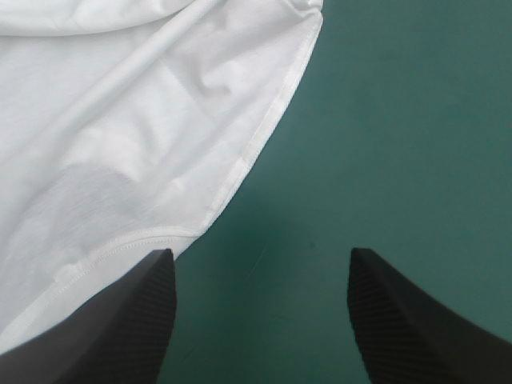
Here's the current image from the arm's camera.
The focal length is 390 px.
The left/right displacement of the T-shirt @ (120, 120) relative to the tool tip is 9.6 centimeters to the left.
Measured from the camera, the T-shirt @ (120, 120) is 27.6 centimeters away.
